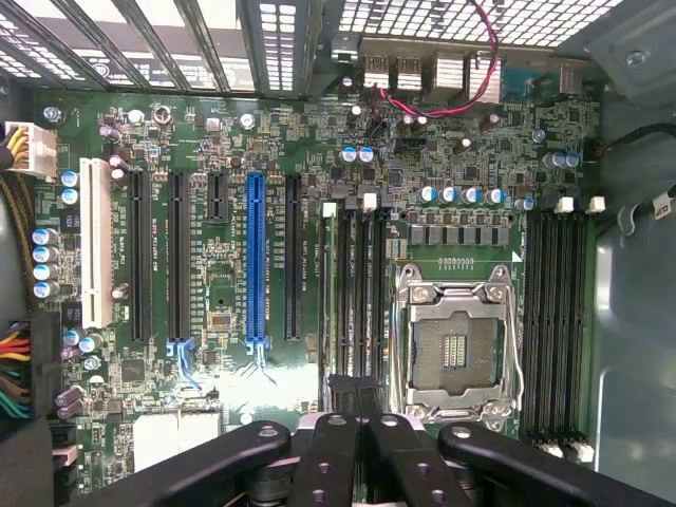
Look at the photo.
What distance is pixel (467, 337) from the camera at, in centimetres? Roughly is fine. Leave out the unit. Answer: 25
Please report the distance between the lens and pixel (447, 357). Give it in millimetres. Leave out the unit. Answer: 246
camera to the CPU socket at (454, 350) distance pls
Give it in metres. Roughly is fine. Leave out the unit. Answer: 0.25
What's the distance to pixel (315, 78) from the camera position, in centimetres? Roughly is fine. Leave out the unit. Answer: 23
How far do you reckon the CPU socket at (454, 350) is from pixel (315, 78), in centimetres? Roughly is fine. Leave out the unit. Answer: 17
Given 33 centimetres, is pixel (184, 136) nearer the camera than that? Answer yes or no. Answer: yes
